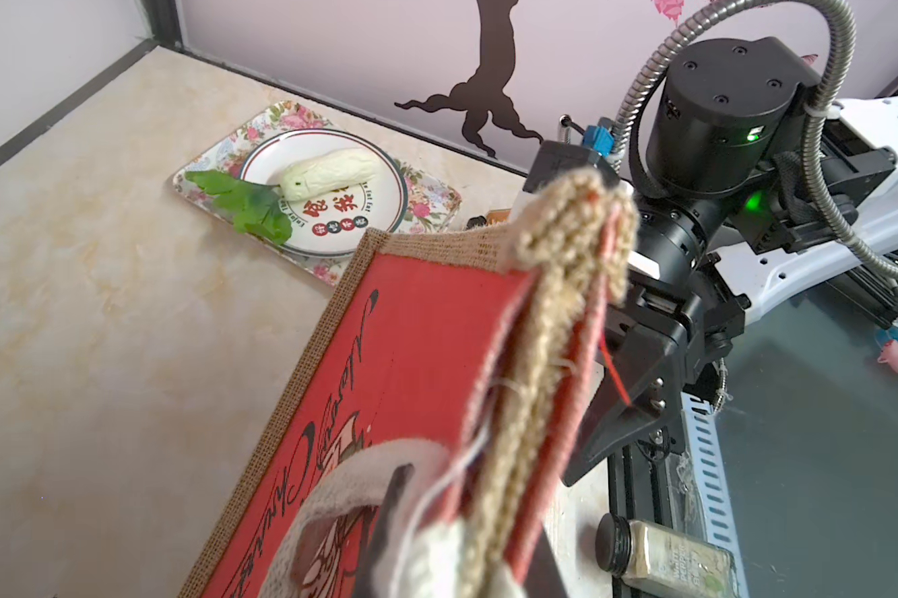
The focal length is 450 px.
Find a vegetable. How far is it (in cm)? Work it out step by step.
Pixel: (345, 165)
Edges: (279, 188), (377, 156)
Apparent span = √((377 - 279)² + (188 - 156)²) = 103 px
Physical span ≈ 12.3 cm
Distance = focal length · physical span / apparent span = 450 · 12.3 / 103 = 53.7 cm
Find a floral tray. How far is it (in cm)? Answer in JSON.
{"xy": [435, 199], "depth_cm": 61.7}
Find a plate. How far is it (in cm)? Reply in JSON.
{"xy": [331, 219], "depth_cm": 54.6}
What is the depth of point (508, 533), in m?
0.06
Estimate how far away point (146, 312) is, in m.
0.43
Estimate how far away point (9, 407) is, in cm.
36.1
